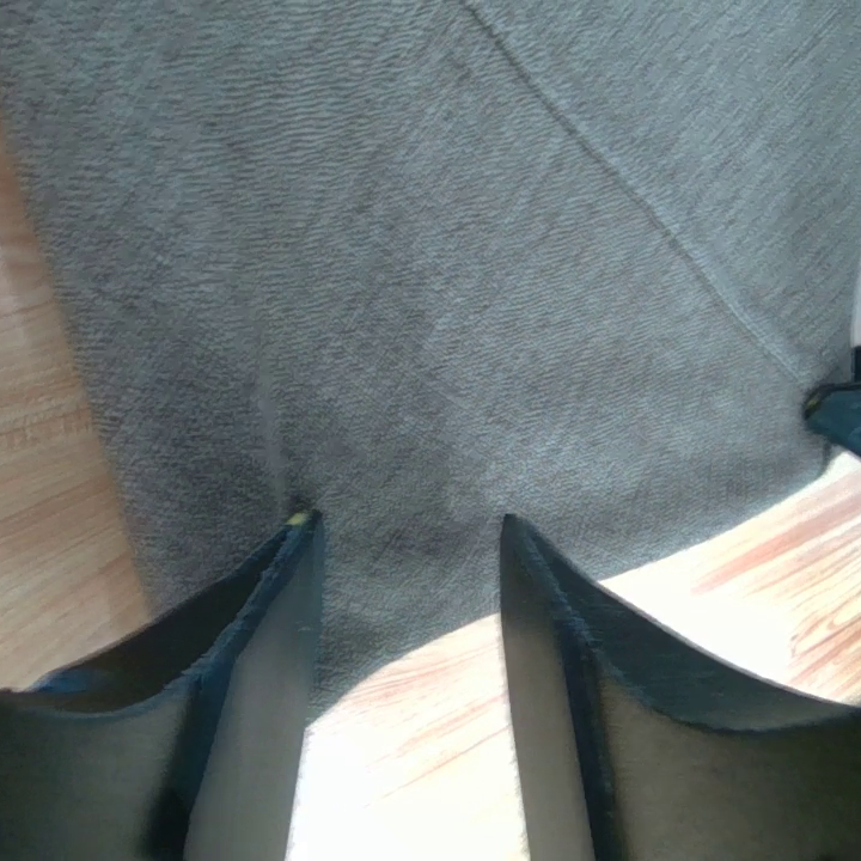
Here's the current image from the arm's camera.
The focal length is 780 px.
Query: What is the separation between the fingertips and the cloth at 447,231? Reply in plain English.
Result: 61 millimetres.
